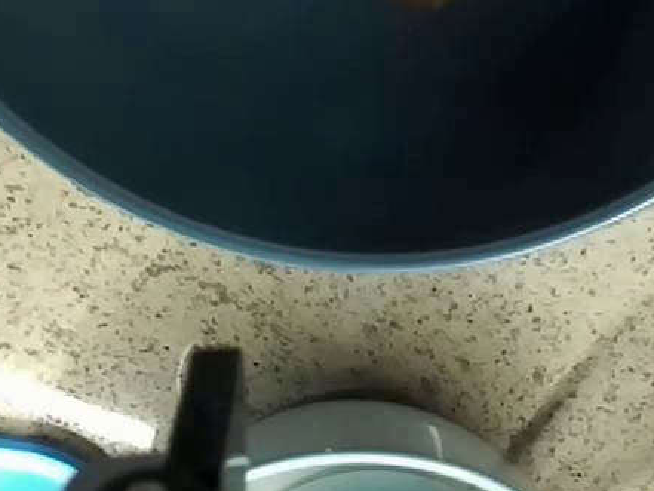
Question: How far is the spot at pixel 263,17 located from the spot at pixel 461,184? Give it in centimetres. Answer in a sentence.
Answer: The distance separating the spot at pixel 263,17 and the spot at pixel 461,184 is roughly 9.6 cm.

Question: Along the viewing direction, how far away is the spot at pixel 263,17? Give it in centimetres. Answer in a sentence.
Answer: The camera is separated from the spot at pixel 263,17 by 38.0 cm.

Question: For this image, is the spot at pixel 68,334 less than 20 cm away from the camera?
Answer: no

